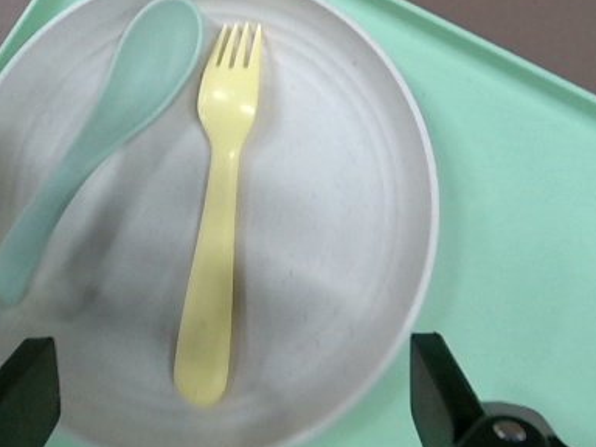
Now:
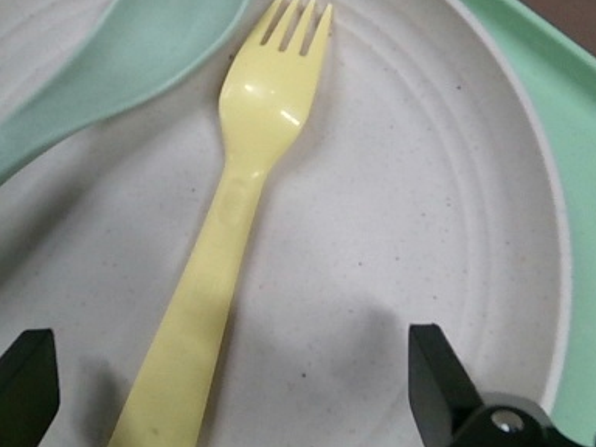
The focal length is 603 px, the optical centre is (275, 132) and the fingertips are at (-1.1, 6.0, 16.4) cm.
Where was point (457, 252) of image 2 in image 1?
[375, 173]
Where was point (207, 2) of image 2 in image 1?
[175, 45]
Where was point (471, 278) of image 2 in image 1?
[385, 188]
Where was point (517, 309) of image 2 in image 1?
[413, 202]
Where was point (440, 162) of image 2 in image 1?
[353, 116]
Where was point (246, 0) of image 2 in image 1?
[200, 39]
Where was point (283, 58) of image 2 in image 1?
[233, 71]
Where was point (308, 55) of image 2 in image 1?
[249, 65]
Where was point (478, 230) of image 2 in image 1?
[385, 156]
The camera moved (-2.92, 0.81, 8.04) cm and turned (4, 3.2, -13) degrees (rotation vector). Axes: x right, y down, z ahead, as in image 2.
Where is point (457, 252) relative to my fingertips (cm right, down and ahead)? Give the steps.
Match in image 1: (375, 173)
Lens distortion: small
With the camera's turn undone = (375, 173) rotated by (-4, -3.2, 13) degrees = (325, 233)
Disparity in x = 325 - 457 = -132 px
Pixels from centre = 325 - 275 = 50 px
Depth = (focal length * move right - pixels from centre * move ahead) / disparity = (603 * (-2.92) - 50 * 8.04) / (-132) = (-1760.76 - 402) / (-132) = -2162.76 / (-132) = 16.4 cm
Right of the camera = (x - centre x) * depth / focal length = (457 - 275) * 16.4 / 603 = 4.9 cm
Down from the camera = (y - centre y) * depth / focal length = (252 - 132) * 16.4 / 603 = 3.3 cm
From the fingertips = (right, down, depth) - fingertips = (4.9, 3.3, 16.4) - (-1.1, 6.0, 16.4) = (6.0, -2.7, 0.0) cm
If I closed now, would that point be between the fingertips? no
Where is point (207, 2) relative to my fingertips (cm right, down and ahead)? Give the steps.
Match in image 1: (175, 45)
Lens distortion: small
With the camera's turn undone = (175, 45) rotated by (-4, -3.2, 13) degrees = (159, 63)
Disparity in y = 63 - 2 = 61 px
Pixels from centre = 63 - 132 = -69 px
Depth = (focal length * move down - pixels from centre * move ahead) / disparity = (603 * 0.81 - (-69) * 8.04) / 61 = (488.43 - (-554.76)) / 61 = 1043.19 / 61 = 17.1 cm
Right of the camera = (x - centre x) * depth / focal length = (207 - 275) * 17.1 / 603 = -1.9 cm
Down from the camera = (y - centre y) * depth / focal length = (2 - 132) * 17.1 / 603 = -3.7 cm
From the fingertips = (right, down, depth) - fingertips = (-1.9, -3.7, 17.1) - (-1.1, 6.0, 16.4) = (-0.8, -9.7, 0.7) cm
If I closed now, would that point be between the fingertips? no
